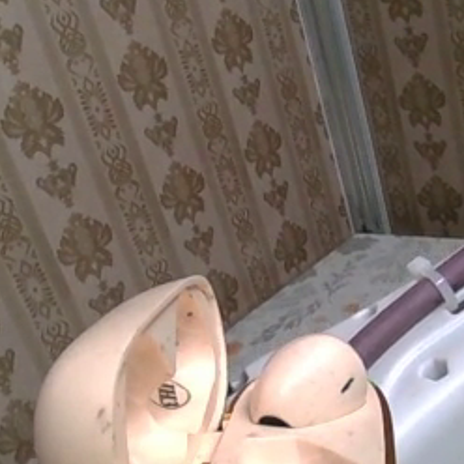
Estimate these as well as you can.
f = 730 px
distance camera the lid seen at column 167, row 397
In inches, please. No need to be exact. 4 in
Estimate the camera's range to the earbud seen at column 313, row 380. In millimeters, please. 95 mm
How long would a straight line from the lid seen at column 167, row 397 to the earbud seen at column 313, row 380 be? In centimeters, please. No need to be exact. 2 cm
